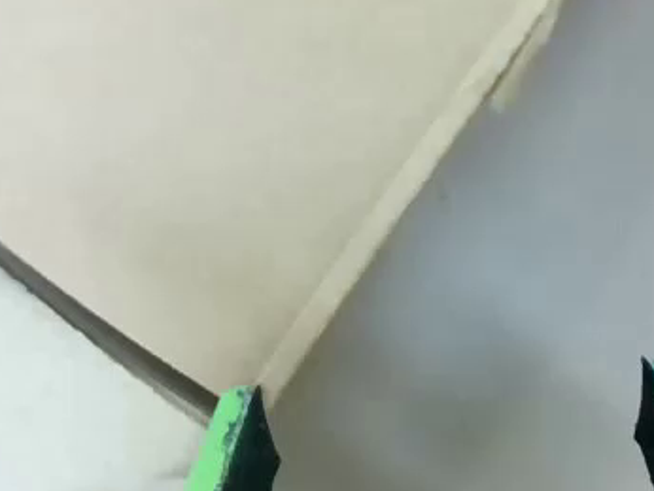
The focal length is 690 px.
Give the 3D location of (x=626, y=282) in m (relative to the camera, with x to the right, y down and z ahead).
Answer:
(0.094, 0.012, 0.204)

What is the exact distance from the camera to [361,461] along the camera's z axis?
8.29 inches

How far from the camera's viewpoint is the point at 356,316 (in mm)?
212

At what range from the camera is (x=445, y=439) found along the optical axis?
20.9 cm

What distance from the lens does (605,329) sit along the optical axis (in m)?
0.204

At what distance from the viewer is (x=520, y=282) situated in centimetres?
20.7

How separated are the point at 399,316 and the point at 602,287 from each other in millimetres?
65

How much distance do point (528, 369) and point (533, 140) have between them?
0.072 m

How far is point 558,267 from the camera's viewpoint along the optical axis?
0.206 meters

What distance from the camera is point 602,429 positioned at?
0.666 feet

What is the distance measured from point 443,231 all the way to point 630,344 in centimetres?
7.1

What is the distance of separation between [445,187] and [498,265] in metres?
0.029

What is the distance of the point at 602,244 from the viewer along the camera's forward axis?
20.5 centimetres

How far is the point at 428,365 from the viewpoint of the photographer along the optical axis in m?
0.210

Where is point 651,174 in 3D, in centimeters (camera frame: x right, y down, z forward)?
(10.3, -2.3, 20.3)

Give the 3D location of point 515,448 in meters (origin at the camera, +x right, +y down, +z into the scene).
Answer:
(0.058, 0.065, 0.206)

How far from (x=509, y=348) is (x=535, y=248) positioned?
0.032 meters

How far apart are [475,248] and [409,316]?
2.9 centimetres
